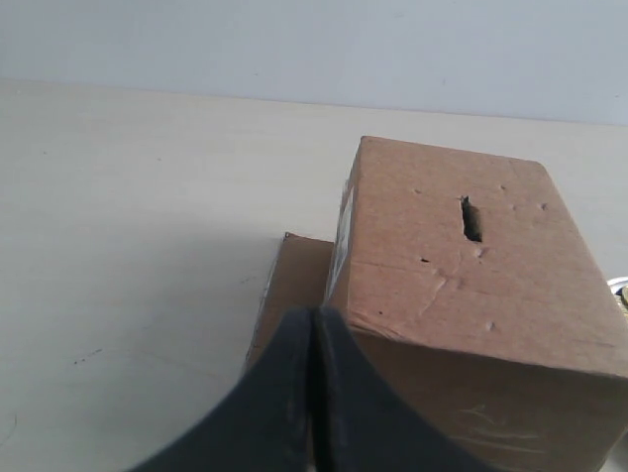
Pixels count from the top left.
The box at 511,295 is how far from the camera in centimetres?
24.1
Depth estimate for point 343,443, please. In centimetres, please.
6.6
Point 166,76 is how far from the camera in centimetres?
62.9
Is point 211,440 out past 3 cm from the camera?
yes
